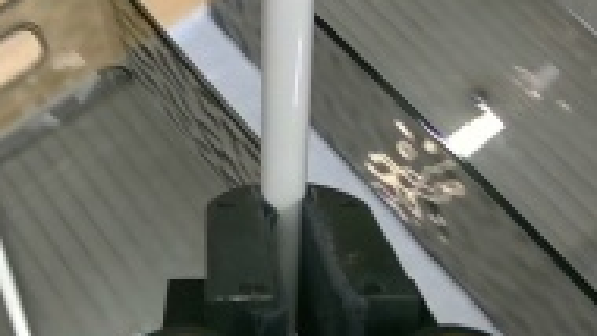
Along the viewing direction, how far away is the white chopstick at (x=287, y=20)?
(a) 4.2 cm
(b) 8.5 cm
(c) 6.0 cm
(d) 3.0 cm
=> b
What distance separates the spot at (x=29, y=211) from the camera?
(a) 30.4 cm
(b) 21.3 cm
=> a
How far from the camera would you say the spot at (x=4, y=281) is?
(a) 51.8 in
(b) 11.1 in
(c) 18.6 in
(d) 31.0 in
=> b
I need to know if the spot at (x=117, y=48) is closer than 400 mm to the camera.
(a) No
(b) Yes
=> b
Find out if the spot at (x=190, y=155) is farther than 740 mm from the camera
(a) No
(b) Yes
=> a
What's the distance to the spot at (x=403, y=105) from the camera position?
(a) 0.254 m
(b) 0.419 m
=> a
